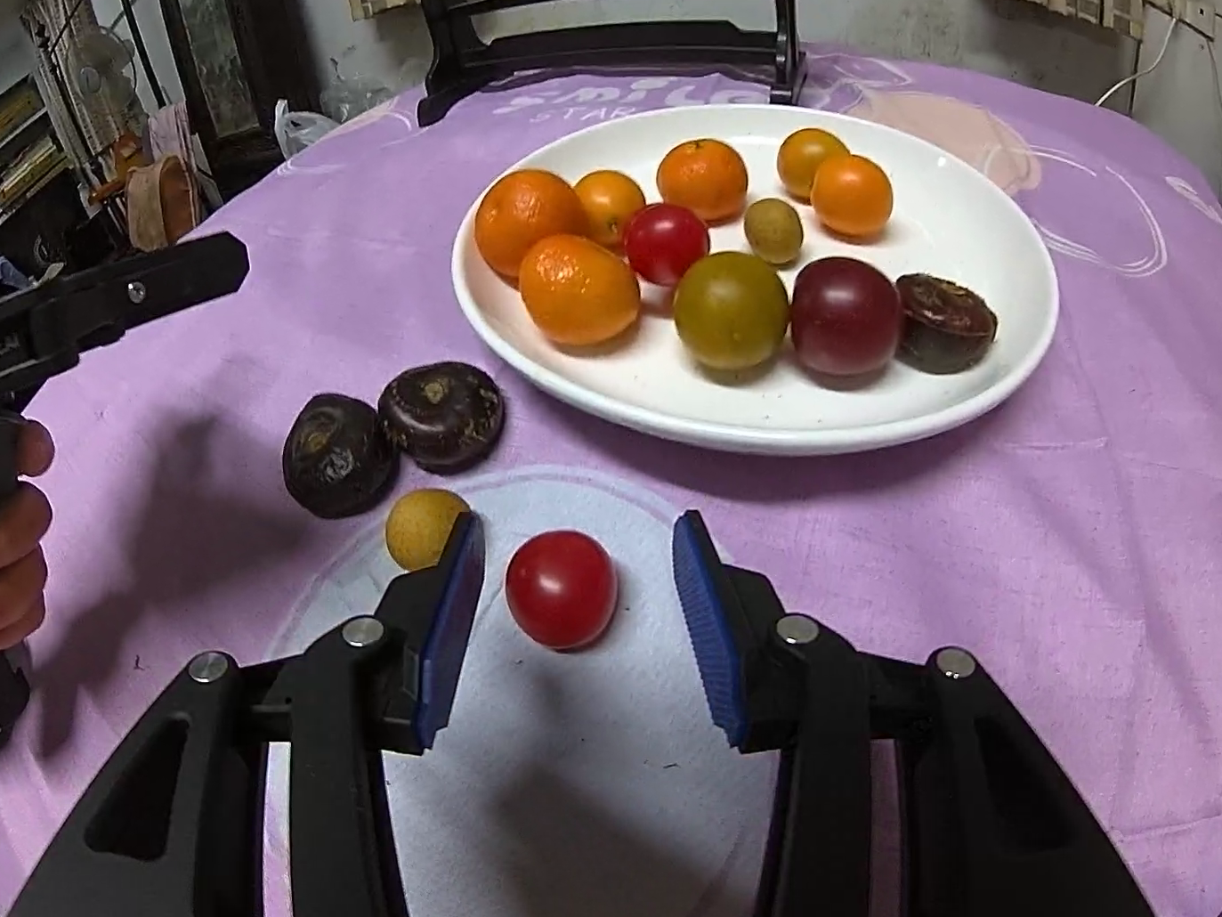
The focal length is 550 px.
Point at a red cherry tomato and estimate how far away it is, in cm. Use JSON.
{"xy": [562, 588], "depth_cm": 12.3}
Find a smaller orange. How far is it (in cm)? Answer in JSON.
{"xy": [612, 198], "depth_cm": 21.9}
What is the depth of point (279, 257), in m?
0.32
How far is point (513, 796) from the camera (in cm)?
10.5
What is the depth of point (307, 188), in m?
0.39
